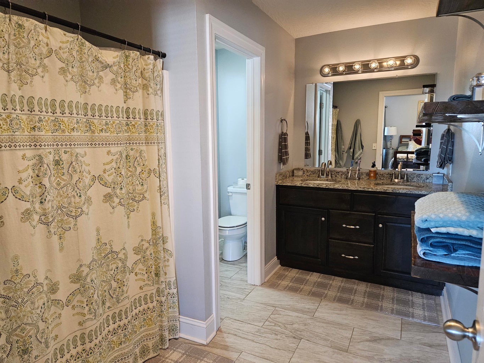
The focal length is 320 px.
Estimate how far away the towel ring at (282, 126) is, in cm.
330.8
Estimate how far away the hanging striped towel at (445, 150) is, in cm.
272.0
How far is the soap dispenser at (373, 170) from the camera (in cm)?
331.8
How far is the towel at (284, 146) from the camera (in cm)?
330.8
